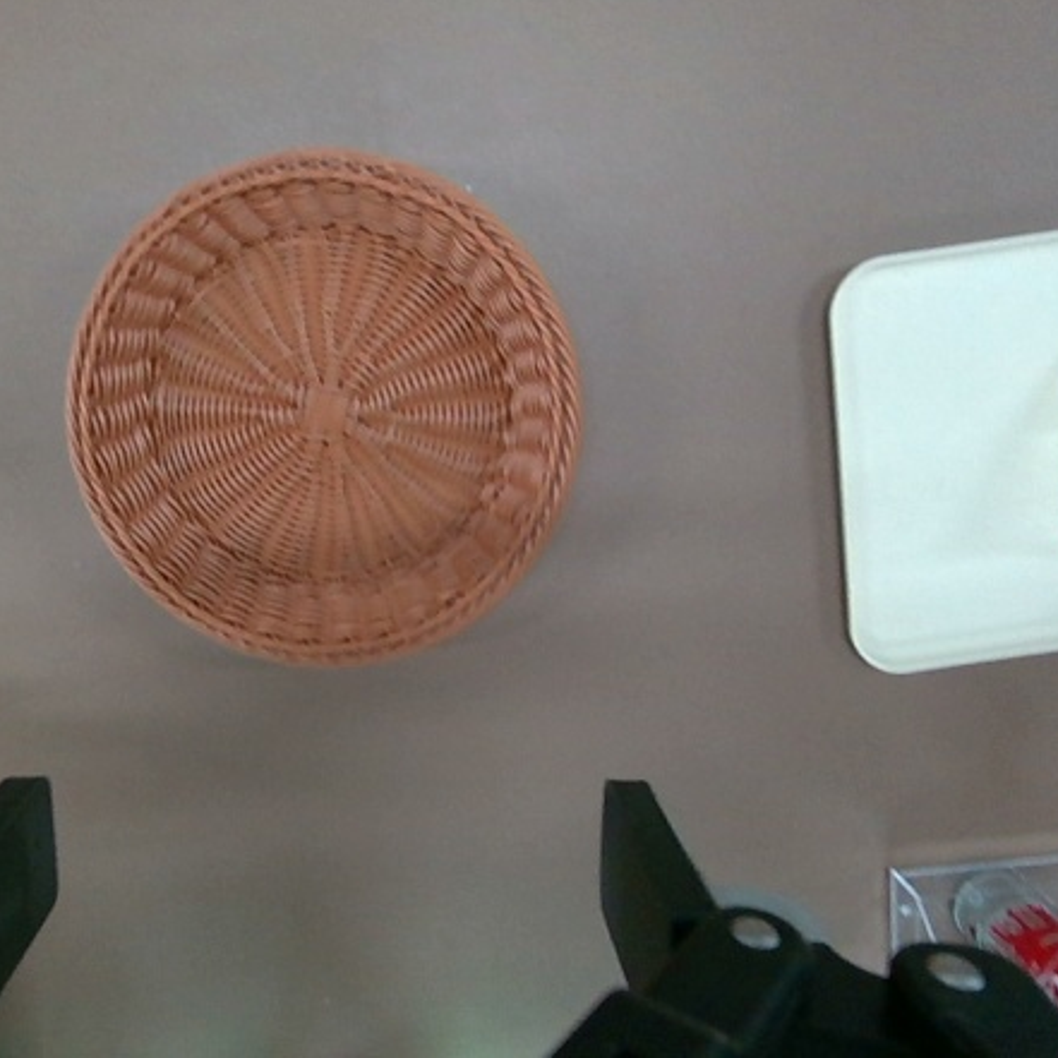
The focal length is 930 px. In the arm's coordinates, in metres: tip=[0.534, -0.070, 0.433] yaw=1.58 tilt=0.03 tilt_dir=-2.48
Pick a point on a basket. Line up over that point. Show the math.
Basket: at (327, 375)
Going straight down, the gripper lands at: (391, 480)
Gap right in the picture ~ -0.038 m
Gap up in the picture ~ 0.065 m
Picture right, in the arm's axes = (cos(yaw), sin(yaw)) = (cos(1.58), sin(1.58)) = (-0.009, 1.000)
Picture up, in the arm's axes = (-sin(yaw), cos(yaw)) = (-1.000, -0.009)
Move = gap right * picture right + gap up * picture up = -0.038 * (-0.009, 1.000) + 0.065 * (-1.000, -0.009) = (-0.065, -0.039) m
Target = tip + move = (0.534, -0.070) + (-0.065, -0.039) = (0.469, -0.109) m
Length of the move = sqrt((-0.065)**2 + (-0.039)**2) = 0.076 m
Lined up already (within 0.02 m)? 0.076 >= 0.02, so no
